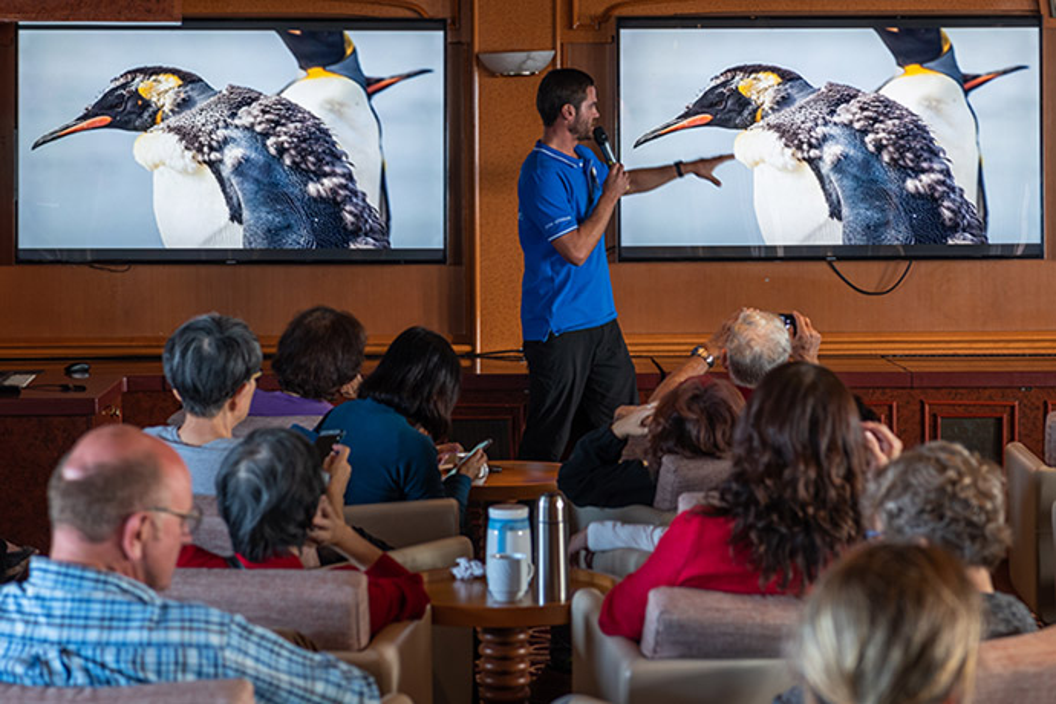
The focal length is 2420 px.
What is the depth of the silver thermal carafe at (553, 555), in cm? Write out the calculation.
Endpoints: (553, 492), (550, 604)
True size ≈ 23.1 cm
Apparent size = √((553 − 550)² + (604 − 492)²) = 112 px
Distance = focal length × true size ÷ apparent size = 2420 × 23.1 ÷ 112 = 499.1 cm
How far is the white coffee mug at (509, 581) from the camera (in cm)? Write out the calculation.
Endpoints: (509, 553), (509, 603)
True size ≈ 10.2 cm
Apparent size = 603 − 553 = 50 px
Distance = focal length × true size ÷ apparent size = 2420 × 10.2 ÷ 50 = 493.7 cm
